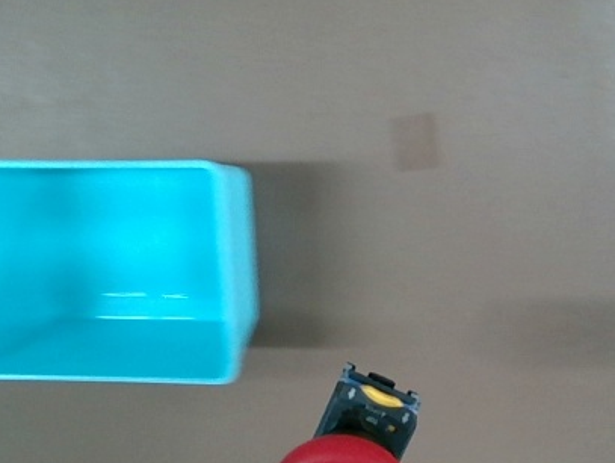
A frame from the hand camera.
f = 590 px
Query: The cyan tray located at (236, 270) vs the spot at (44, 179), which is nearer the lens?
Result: cyan tray located at (236, 270)
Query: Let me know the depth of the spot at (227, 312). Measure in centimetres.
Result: 29.0
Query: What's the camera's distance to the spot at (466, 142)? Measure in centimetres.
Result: 31.7
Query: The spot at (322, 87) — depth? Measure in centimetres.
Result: 32.4
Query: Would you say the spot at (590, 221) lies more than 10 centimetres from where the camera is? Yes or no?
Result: Yes
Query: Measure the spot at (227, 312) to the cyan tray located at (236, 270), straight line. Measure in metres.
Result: 0.024
